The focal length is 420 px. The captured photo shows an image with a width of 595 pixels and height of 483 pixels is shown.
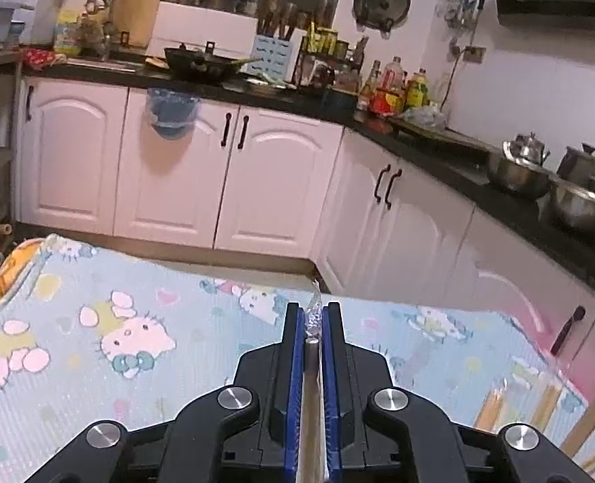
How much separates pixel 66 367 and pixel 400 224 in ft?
3.181

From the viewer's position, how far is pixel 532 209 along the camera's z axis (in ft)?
2.389

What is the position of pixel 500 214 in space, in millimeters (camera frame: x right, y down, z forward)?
(404, -50, 767)

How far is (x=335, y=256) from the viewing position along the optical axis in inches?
61.55

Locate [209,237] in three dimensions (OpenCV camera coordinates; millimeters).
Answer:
(-352, -16, 1655)

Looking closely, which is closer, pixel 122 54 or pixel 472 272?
pixel 472 272

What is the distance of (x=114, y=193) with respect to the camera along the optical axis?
1.469m

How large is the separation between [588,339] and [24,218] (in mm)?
1780

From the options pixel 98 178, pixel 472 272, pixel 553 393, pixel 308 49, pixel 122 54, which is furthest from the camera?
pixel 308 49

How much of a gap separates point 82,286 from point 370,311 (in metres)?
0.395

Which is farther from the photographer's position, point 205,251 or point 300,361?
point 205,251

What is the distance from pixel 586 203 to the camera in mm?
602

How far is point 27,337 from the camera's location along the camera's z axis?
0.364m

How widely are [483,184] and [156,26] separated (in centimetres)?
162.1

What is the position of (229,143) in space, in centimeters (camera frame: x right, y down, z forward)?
(-24.8, -35.4, 149.1)

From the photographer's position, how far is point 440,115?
1.703m

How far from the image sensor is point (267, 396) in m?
0.081

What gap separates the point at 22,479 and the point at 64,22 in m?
1.918

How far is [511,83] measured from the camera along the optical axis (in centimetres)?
142.5

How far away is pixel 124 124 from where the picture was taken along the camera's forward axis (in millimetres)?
1359

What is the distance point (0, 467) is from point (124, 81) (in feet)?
4.419

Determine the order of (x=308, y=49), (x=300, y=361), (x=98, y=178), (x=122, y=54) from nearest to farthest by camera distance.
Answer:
(x=300, y=361) < (x=98, y=178) < (x=122, y=54) < (x=308, y=49)

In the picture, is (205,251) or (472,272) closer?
(472,272)
